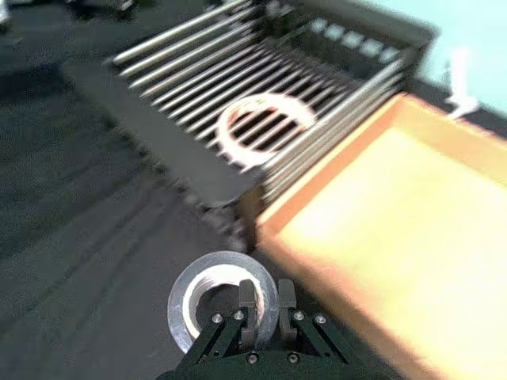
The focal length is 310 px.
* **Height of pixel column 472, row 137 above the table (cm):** 3.1
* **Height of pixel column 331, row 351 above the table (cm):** 8.8
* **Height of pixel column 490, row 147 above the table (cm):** 2.9
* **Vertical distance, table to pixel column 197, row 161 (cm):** 8.6
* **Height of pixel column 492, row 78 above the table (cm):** 2.5
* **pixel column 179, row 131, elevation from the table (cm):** 8.6
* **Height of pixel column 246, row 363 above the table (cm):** 11.6
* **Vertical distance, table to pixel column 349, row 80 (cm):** 1.7
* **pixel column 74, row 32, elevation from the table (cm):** 0.0
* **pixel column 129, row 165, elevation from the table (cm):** 0.0
